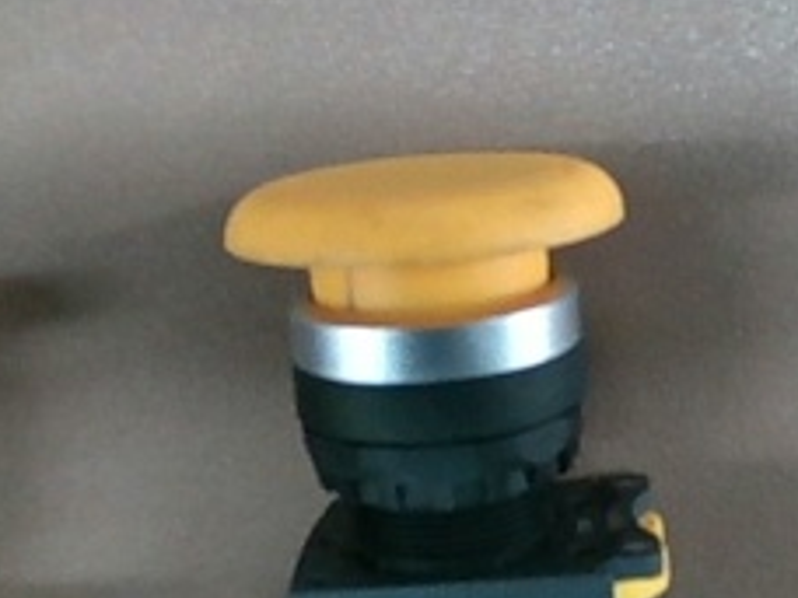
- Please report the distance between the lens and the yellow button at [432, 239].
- Depth: 135 mm.
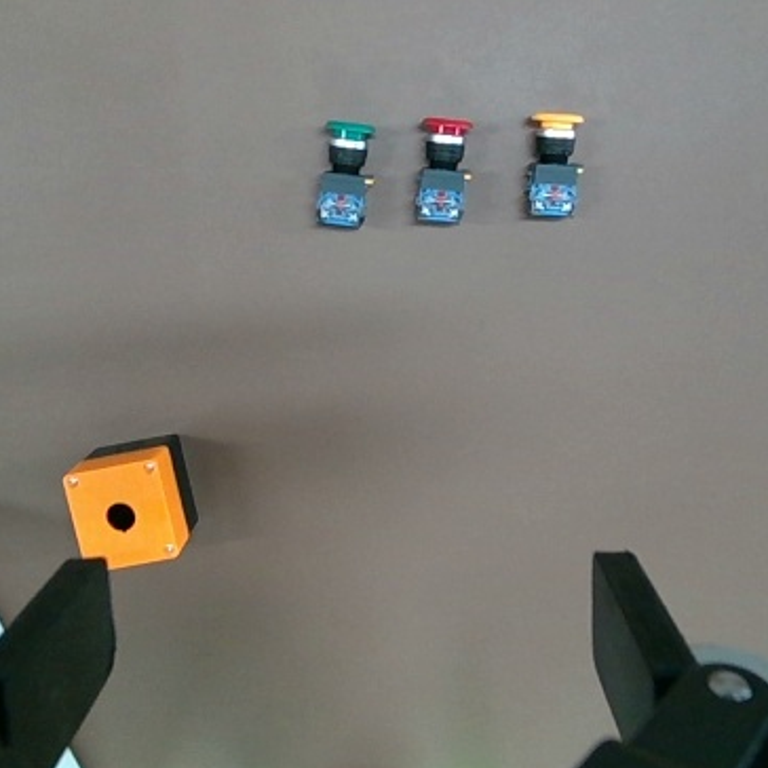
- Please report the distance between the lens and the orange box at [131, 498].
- Depth: 603 mm.
